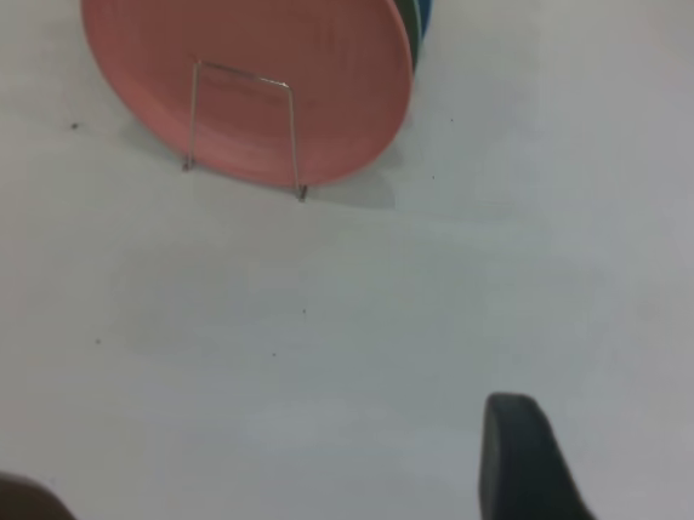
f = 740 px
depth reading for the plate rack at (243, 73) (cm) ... 46.1
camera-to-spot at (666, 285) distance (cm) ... 51.0
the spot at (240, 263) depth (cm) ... 48.1
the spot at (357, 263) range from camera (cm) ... 49.1
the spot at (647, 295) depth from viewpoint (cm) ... 50.4
